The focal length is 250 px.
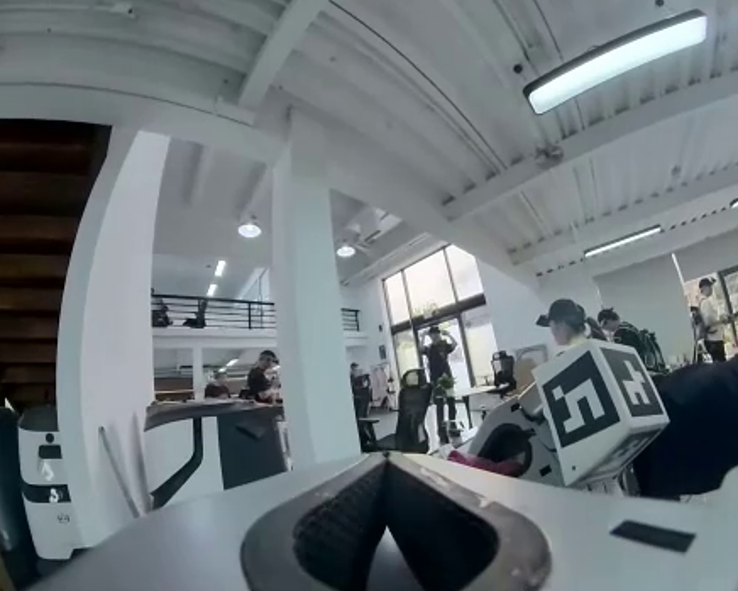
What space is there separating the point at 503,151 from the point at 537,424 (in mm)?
2321

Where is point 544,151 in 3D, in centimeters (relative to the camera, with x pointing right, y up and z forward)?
(113.2, 98.8, 139.1)

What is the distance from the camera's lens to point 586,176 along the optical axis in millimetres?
2050

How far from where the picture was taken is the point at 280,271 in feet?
3.91

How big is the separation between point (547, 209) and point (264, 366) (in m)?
4.11

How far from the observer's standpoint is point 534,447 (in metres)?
0.17

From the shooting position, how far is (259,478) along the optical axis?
1035 millimetres

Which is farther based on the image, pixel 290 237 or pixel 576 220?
pixel 576 220

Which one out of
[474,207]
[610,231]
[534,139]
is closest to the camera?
[534,139]

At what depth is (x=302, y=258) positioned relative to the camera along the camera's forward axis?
3.645ft

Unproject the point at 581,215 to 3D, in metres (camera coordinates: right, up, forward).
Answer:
(2.785, 1.142, 2.753)

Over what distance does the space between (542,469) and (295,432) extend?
102.6 centimetres

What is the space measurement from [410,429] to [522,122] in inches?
103.98

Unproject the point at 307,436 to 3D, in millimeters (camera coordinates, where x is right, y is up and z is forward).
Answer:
(-245, -536, 881)

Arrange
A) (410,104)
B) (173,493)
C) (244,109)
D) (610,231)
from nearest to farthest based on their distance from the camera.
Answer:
(173,493) → (244,109) → (410,104) → (610,231)

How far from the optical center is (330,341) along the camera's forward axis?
1.06 metres

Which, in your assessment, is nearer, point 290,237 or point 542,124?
point 290,237

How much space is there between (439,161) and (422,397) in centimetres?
201.7

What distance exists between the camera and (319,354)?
99.6 centimetres

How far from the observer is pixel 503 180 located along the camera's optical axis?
2012 millimetres

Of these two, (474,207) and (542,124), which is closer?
(542,124)

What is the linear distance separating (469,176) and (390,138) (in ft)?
2.78

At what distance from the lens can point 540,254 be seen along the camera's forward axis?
336.4 cm
